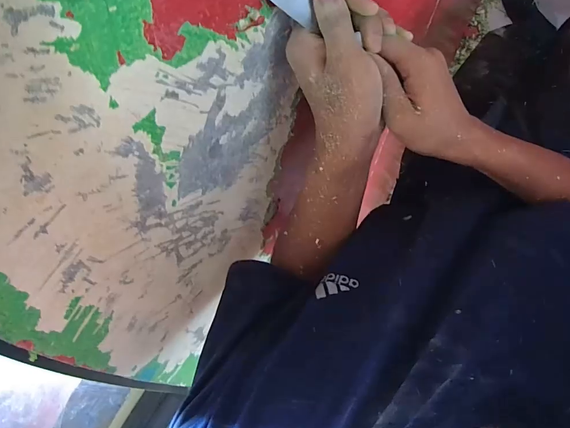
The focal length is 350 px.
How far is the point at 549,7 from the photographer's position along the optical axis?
0.790 metres

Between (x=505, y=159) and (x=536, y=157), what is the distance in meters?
0.038

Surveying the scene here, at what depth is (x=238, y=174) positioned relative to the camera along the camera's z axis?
32.2 cm

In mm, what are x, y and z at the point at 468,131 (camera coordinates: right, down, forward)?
(144, -66, 248)

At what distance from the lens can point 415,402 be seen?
17.4cm

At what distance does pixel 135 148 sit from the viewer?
0.190 m

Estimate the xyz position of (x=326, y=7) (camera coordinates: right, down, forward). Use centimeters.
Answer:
(1.9, -12.9, 19.6)

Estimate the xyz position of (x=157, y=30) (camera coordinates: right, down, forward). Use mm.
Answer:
(-69, -86, 151)

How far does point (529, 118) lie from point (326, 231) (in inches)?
14.02

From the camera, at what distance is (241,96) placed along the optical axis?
253mm

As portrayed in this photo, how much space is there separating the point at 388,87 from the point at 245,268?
0.750 feet

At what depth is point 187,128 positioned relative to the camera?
0.729 ft

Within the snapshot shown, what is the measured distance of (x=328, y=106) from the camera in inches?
9.02

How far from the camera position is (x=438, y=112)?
0.772 ft

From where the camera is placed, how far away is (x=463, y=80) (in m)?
0.563
